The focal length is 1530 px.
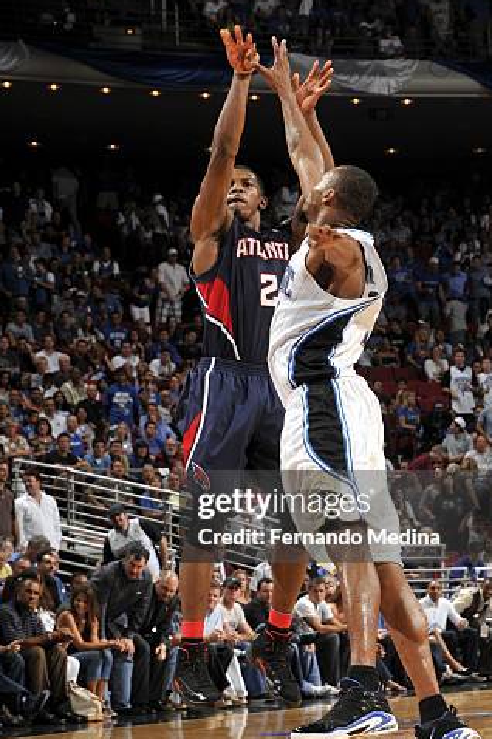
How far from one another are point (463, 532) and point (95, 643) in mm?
5729

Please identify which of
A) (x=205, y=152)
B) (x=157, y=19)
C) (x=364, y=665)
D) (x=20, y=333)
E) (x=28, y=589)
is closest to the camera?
(x=364, y=665)

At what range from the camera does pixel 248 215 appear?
6.30 meters

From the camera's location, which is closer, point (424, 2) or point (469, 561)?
point (469, 561)

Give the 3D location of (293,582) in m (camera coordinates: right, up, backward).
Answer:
(0.18, -0.83, -5.99)

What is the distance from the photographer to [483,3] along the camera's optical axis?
24.0 m

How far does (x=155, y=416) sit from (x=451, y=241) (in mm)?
9888

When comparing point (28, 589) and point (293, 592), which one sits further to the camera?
point (28, 589)

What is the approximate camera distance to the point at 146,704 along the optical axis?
12649 mm

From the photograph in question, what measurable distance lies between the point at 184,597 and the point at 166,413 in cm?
1132

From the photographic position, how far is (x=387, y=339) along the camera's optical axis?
21692 mm

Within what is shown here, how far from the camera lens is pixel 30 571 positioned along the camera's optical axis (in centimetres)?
1170

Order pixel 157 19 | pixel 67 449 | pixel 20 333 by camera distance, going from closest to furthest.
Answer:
1. pixel 67 449
2. pixel 20 333
3. pixel 157 19

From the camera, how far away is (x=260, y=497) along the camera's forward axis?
694 cm

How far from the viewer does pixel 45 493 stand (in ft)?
47.8

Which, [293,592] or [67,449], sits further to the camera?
[67,449]

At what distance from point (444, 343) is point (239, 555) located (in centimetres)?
743

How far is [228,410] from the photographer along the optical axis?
617cm

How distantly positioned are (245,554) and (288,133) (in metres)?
9.62

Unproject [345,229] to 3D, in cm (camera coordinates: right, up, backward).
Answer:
(36, 50, -548)

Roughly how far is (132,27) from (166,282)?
3.76m

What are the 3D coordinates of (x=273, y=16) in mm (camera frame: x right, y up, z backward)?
(400, 5229, -22587)

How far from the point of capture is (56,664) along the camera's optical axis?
1162cm
